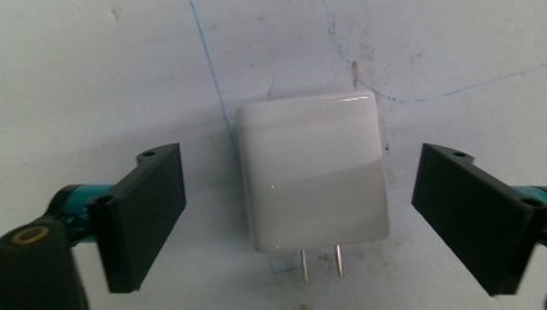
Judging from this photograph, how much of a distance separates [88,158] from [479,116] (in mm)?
165

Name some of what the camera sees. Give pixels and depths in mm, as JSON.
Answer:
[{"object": "white plug adapter", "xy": [314, 169], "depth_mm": 91}]

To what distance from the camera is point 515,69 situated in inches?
4.54

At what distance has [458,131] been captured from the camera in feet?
0.38

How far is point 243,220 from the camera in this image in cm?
11.7

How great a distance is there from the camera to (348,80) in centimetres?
11.6

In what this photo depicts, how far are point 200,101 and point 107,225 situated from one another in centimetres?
6.7

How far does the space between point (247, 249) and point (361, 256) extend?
4.8 cm

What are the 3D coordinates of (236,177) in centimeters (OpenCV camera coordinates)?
(-1.5, 0.9, 11.7)

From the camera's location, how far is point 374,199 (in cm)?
9.1

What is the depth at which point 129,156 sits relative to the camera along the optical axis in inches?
4.62

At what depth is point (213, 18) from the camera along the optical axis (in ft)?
0.38

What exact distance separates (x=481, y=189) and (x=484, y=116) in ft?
0.21

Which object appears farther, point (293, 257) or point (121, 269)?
point (293, 257)

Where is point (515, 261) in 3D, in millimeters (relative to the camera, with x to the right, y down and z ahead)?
(54, 24, 62)

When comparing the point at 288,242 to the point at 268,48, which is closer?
the point at 288,242

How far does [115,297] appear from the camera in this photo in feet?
0.37

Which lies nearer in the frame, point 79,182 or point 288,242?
point 288,242
